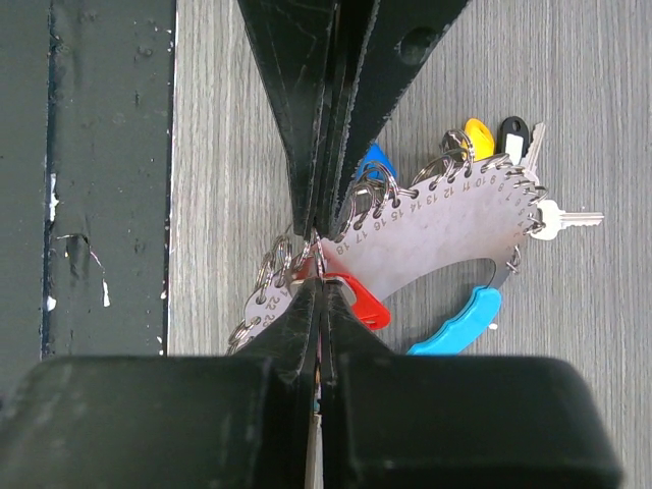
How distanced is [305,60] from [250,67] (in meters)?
0.153

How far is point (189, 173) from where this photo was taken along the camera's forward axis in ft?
0.714

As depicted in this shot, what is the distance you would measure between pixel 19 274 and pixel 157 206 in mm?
77

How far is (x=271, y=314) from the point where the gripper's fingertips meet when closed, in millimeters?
23

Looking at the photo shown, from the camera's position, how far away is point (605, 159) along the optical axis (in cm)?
25.3

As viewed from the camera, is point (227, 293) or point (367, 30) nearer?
point (367, 30)

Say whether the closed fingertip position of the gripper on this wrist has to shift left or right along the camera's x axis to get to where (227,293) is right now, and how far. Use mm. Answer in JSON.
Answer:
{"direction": "left", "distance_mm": 52}

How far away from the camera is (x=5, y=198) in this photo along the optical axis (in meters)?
0.203

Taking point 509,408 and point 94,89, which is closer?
point 509,408

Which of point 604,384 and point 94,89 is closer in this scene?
point 94,89

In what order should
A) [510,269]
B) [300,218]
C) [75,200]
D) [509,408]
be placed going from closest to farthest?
1. [509,408]
2. [300,218]
3. [75,200]
4. [510,269]

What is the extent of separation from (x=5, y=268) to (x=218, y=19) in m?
0.173

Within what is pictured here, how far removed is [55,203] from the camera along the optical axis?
20.8cm

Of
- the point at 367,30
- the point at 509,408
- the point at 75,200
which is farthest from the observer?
the point at 75,200

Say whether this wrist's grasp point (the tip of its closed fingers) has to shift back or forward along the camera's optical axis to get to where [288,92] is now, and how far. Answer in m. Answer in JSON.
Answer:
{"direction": "back", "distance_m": 0.056}

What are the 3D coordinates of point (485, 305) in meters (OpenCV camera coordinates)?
(0.091, 0.035, 0.230)

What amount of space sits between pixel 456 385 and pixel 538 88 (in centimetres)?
26.9

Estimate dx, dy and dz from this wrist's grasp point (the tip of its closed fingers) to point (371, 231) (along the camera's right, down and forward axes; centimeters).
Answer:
(2.1, -2.3, 1.6)

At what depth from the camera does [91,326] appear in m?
0.210

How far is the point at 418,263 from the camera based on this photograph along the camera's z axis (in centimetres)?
18.6

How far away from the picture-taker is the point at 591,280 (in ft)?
0.824

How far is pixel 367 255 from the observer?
0.558 ft

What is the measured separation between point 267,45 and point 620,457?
31.8cm

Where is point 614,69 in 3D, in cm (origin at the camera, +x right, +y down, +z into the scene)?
(18.5, -11.2, 25.4)

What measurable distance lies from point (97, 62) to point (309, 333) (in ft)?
0.669

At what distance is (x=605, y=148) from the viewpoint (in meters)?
0.253

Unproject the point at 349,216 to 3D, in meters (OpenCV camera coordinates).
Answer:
(0.009, -0.011, 0.160)
